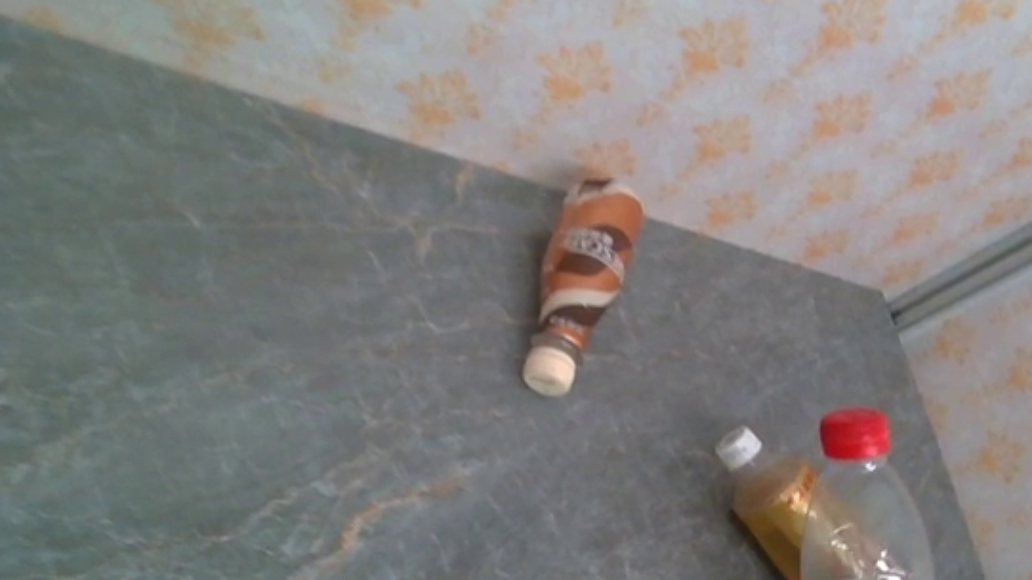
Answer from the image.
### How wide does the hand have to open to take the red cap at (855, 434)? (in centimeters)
3.1 centimeters

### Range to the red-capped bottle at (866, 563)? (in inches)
13.9 inches

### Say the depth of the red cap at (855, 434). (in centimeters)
35.5 centimeters

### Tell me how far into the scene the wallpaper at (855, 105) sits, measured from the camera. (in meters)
0.580 meters

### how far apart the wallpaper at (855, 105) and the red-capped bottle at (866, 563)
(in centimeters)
38.6 centimeters

